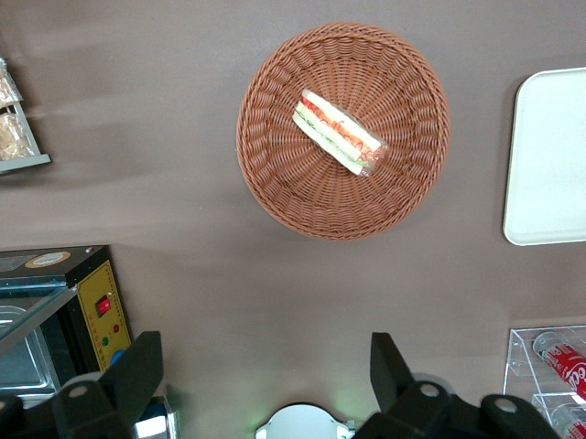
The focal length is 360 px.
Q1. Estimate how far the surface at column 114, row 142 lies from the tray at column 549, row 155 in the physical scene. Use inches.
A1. 26.6 in

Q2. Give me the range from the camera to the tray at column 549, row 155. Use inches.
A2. 21.3 in

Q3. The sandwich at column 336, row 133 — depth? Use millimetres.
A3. 450 mm

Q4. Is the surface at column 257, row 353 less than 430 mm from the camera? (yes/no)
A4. No

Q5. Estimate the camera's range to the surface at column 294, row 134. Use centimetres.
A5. 53.4 cm

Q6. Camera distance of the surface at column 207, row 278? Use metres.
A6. 0.624 m

